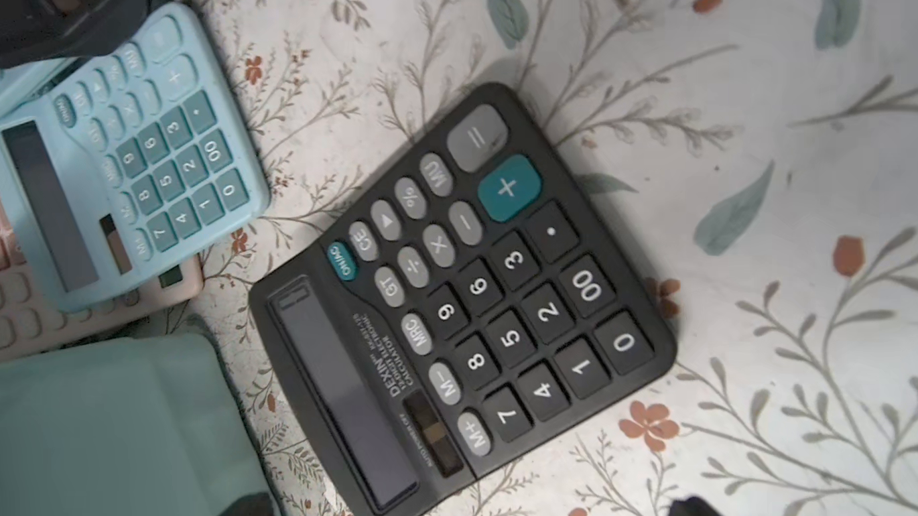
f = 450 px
Question: To tow the teal calculator at pixel [124, 163] further from the centre of the photo, which side of it should the rope be tied to, right or left?
Answer: Left

Question: Starting from the centre of the picture, which direction leads toward the teal calculator at pixel [124, 163], left or right?
Answer: Left

Question: If one sentence says the pale teal storage box at pixel [39, 474] is not left of centre and another says the pale teal storage box at pixel [39, 474] is not right of centre, which sentence is correct, the first or the second?
Answer: The second

